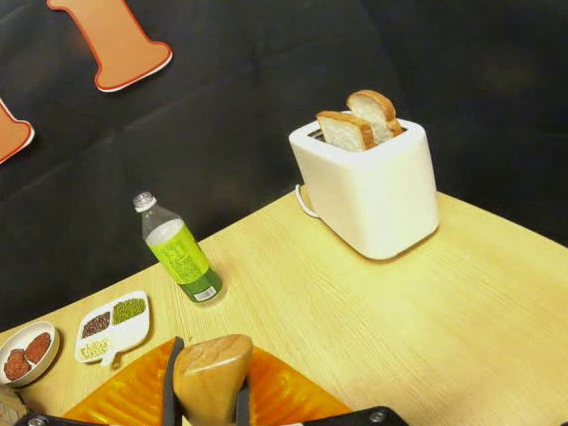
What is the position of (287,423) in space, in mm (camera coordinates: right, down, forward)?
(6, 67, 73)

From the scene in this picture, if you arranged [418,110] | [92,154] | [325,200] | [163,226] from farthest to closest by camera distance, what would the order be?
[418,110] → [92,154] → [325,200] → [163,226]

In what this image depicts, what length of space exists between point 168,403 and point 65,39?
0.670 metres

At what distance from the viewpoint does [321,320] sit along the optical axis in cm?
36.1

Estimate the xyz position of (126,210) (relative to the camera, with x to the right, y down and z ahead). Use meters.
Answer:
(-0.325, -0.004, 0.609)

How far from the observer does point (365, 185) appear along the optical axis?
34.2cm

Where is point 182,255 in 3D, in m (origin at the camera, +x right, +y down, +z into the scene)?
(-0.134, 0.066, 0.411)

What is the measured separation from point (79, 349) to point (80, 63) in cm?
60.9

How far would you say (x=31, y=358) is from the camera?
1.384 feet

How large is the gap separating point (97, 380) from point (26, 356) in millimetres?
254

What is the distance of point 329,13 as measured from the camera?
609 millimetres

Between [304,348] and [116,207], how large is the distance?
1.621 ft

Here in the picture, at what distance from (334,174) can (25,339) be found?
0.745 m

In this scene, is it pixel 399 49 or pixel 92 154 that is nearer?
pixel 92 154

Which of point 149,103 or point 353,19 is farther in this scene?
point 353,19

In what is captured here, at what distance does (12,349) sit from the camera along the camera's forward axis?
46.4 centimetres

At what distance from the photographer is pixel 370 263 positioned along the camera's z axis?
415 millimetres

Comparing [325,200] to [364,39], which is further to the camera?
[364,39]

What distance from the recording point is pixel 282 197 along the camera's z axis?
0.703 m

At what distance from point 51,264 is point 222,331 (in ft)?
1.571

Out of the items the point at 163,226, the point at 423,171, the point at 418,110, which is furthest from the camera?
the point at 418,110

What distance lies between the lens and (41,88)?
435 millimetres

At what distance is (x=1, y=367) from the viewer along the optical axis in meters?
0.397
